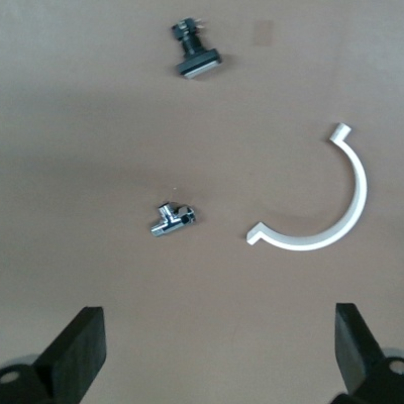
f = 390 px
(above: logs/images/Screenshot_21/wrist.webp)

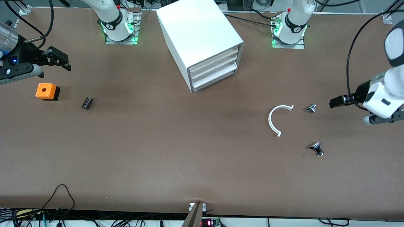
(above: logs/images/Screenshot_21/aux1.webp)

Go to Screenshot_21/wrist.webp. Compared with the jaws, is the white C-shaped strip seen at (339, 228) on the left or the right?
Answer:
right
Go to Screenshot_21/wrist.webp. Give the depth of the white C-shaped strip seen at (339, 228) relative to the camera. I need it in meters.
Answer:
0.512
